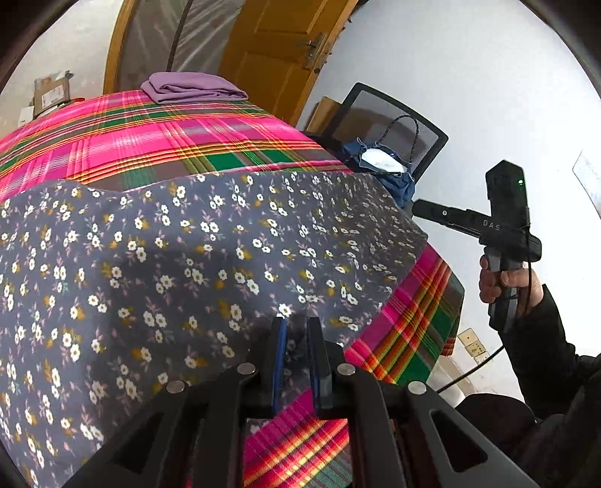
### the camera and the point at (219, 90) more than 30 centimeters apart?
yes

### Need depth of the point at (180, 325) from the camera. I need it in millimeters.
109 millimeters

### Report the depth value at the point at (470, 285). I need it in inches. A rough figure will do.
33 inches

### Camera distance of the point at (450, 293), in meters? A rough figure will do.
0.24 meters

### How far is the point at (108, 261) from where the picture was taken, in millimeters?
106 millimeters

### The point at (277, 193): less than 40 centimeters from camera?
yes

